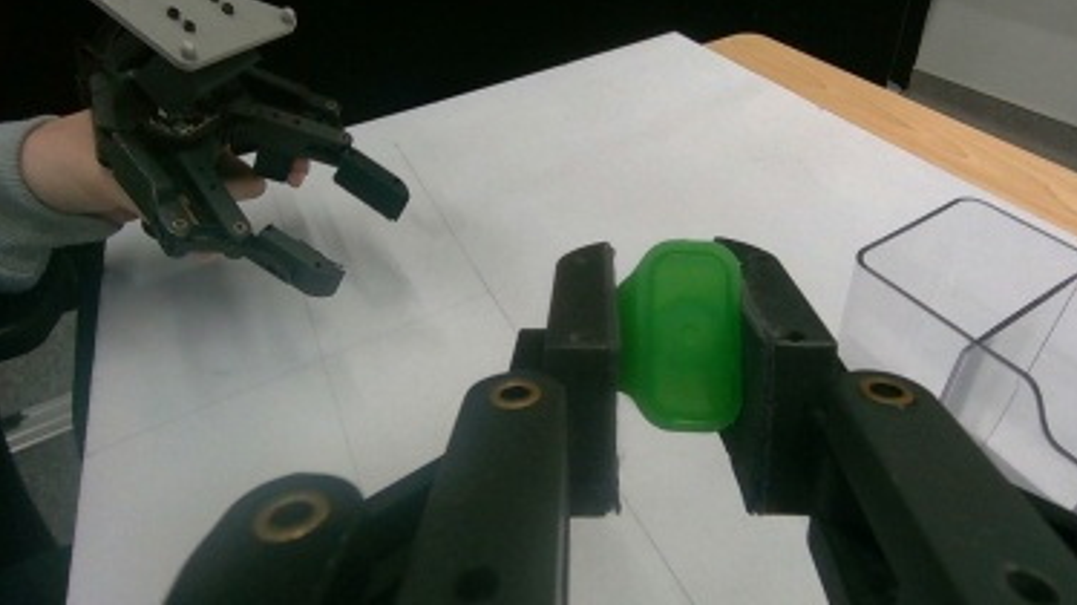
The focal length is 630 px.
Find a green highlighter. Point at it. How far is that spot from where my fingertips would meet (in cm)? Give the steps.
Where the fingertips would meet: at (656, 295), depth ~ 11.2 cm
Green highlighter: at (681, 309), depth ~ 8.9 cm
Ahead = object depth - fingertip depth = 8.9 - 11.2 = -2.3 cm
Right of the fingertips ~ 0.2 cm
Down from the fingertips ~ 0.1 cm
Straight-line distance = sqrt(ahead**2 + right**2 + down**2) = sqrt((-2.3)**2 + 0.2**2 + 0.1**2) = 2.3 cm
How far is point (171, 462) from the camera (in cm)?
27.7
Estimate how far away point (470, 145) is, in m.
0.472
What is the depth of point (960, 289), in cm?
23.1
